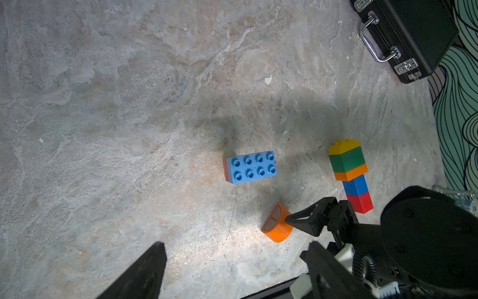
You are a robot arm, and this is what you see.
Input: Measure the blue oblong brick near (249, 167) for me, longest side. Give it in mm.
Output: Lengthwise, the blue oblong brick near (249, 167) comes in at around 66 mm.
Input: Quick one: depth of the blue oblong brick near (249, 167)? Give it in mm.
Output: The estimated depth of the blue oblong brick near (249, 167) from the camera is 217 mm.
